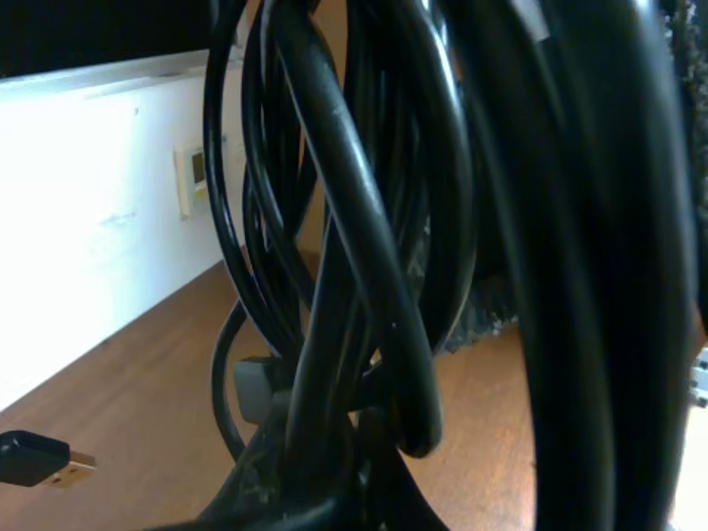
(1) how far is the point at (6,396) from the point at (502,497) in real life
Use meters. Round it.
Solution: Around 0.65 meters
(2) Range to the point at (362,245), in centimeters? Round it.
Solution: Around 7 centimeters
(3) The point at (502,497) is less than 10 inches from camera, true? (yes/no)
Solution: No
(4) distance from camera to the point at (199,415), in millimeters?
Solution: Around 638 millimeters
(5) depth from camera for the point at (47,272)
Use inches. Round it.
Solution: Around 25 inches
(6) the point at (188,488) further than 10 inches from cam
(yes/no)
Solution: Yes
